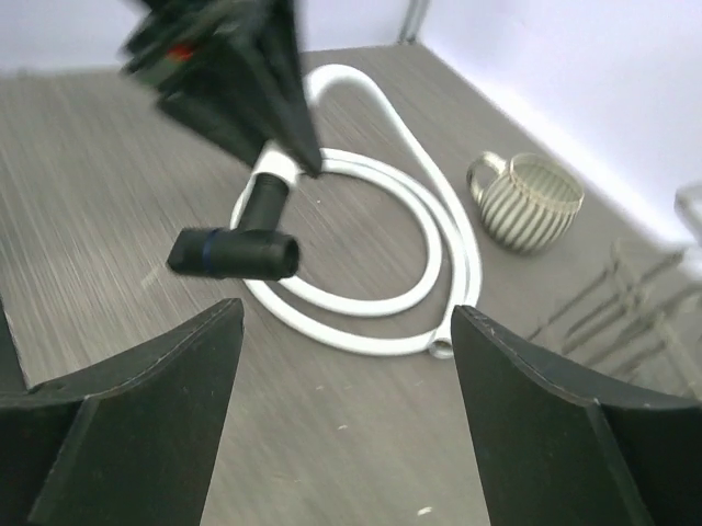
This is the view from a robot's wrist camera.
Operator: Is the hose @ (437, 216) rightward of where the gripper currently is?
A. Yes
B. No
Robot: A
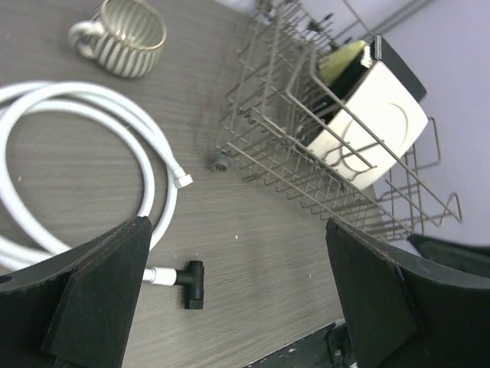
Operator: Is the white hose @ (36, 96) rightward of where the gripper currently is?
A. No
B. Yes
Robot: A
